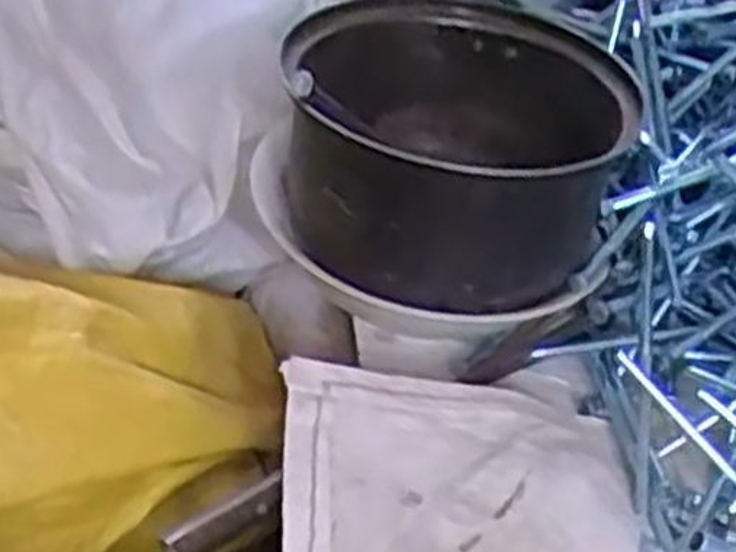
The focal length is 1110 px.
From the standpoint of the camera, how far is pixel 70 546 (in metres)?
0.49

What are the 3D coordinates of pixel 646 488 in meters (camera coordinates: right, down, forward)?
(0.130, 0.099, 0.509)

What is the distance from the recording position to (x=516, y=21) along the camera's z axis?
0.52 meters

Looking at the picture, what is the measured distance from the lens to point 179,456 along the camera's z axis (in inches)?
20.13

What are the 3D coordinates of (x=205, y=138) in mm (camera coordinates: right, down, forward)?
(-87, -74, 605)

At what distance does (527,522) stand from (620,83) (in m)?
0.20

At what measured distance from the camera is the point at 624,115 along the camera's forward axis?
19.86 inches

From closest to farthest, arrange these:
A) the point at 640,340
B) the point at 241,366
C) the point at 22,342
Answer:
the point at 22,342, the point at 640,340, the point at 241,366

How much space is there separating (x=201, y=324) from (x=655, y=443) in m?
0.24

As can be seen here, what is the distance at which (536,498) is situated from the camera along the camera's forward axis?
18.77 inches

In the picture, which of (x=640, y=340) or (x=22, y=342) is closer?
(x=22, y=342)

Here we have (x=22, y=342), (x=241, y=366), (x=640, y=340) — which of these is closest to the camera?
(x=22, y=342)

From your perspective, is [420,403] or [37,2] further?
[37,2]

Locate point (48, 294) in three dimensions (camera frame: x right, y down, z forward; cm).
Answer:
(-14.2, 0.8, 49.9)

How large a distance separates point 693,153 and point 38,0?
33.4 cm

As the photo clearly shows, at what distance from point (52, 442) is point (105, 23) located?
0.23 m

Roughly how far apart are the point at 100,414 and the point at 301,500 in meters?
0.10

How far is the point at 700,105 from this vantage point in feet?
1.95

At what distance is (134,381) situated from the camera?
0.51 meters

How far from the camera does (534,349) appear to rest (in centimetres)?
56.1

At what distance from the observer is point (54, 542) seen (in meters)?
0.49

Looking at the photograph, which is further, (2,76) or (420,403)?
(2,76)

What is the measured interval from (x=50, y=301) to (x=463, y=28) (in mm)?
232
